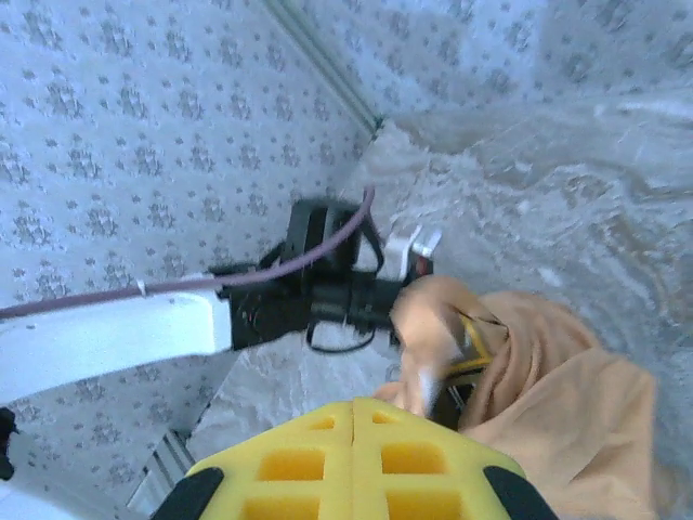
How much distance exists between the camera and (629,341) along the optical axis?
38.4 centimetres

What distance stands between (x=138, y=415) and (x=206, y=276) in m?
0.487

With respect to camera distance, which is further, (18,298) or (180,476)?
(180,476)

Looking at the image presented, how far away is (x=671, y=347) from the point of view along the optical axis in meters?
0.362

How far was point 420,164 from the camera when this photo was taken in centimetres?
70.8

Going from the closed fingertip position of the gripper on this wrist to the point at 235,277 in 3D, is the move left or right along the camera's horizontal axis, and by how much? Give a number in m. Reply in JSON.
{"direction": "left", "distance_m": 0.098}

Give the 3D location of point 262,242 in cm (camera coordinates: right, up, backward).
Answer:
(-16.3, 3.5, -81.0)

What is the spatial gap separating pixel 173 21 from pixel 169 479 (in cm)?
72.4

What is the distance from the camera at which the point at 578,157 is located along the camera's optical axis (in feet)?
1.708

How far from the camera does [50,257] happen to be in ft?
1.951

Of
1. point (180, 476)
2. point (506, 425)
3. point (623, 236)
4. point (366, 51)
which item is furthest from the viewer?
point (366, 51)

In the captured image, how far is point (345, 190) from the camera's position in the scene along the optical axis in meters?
0.808

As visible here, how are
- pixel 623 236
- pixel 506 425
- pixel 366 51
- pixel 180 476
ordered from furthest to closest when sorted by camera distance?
pixel 366 51 > pixel 180 476 > pixel 623 236 > pixel 506 425

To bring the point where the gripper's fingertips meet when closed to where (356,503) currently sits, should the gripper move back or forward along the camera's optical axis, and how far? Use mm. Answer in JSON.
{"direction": "back", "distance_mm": 38}

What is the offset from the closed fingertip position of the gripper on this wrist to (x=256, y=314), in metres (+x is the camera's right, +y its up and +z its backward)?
(-0.080, -0.011, -0.269)

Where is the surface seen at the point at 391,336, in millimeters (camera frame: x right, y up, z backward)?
(47, -82, -457)

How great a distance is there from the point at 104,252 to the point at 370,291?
0.453 metres

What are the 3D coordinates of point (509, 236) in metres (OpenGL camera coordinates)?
(0.200, 0.030, -0.524)

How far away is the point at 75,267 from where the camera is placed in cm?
61.7

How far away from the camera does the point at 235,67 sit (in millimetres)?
712

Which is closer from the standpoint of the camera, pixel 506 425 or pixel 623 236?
pixel 506 425

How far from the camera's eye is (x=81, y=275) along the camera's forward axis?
24.57 inches

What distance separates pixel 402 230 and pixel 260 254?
30.0 centimetres

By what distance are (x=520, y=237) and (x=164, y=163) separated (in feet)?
1.777

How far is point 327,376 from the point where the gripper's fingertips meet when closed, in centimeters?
51.3

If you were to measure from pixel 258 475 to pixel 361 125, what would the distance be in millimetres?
897

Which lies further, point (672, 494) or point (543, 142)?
point (543, 142)
